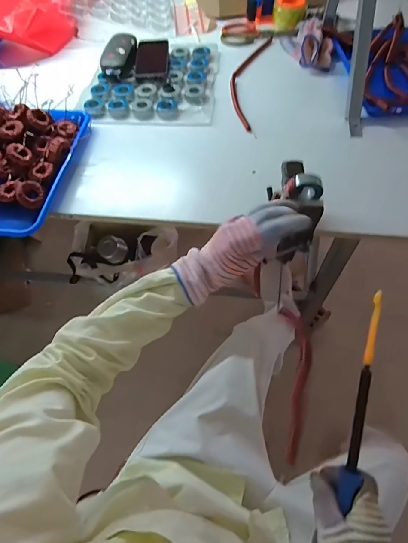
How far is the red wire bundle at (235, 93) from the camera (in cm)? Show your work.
Opposite edges: (270, 36), (248, 133)
Real span across the view ≈ 23.1 cm
Apparent span = √((270 − 248)² + (133 − 36)²) = 99 px
Focal length ≈ 330 px
Depth = focal length × real span ÷ apparent span = 330 × 23.1 ÷ 99 = 77.0 cm
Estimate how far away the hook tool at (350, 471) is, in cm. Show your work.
Opposite edges: (381, 293), (340, 508)
Real span across the view ≈ 21.7 cm
Apparent span = √((381 − 340)² + (508 − 293)²) = 219 px
Depth = focal length × real span ÷ apparent span = 330 × 21.7 ÷ 219 = 32.7 cm
